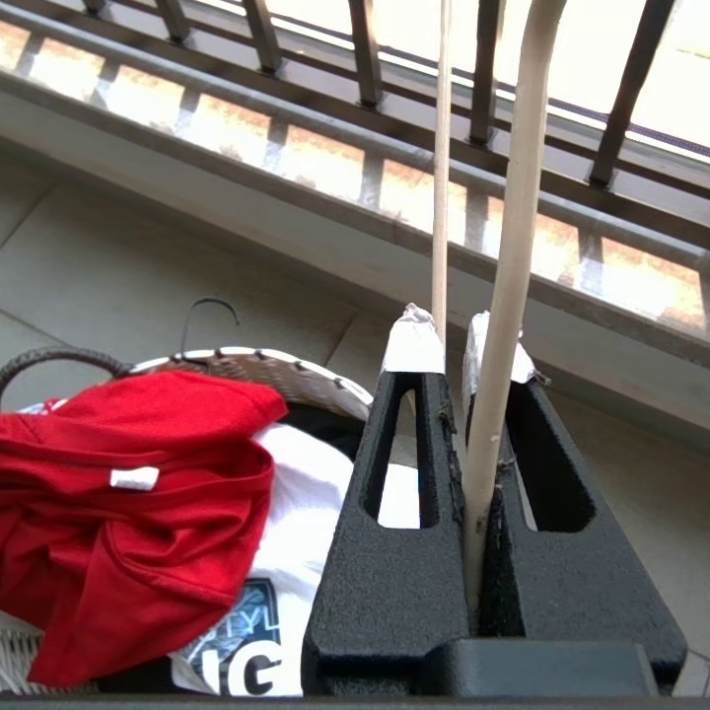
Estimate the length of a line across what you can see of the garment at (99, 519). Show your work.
Actual size ~ 19.4 cm
Opposite edges: (74, 397), (129, 665)
Size in pixels = sqrt((129 - 74)**2 + (665 - 397)**2) = 274 px
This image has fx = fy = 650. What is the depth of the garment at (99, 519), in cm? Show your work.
Distance from the camera = focal length * actual size / size in pixels = 650 * 19.4 / 274 = 46.0 cm
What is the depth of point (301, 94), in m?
0.693
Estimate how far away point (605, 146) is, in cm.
56.4
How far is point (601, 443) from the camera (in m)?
0.833
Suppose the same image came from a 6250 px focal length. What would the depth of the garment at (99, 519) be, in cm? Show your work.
Distance from the camera = focal length * actual size / size in pixels = 6250 * 19.4 / 274 = 442.5 cm
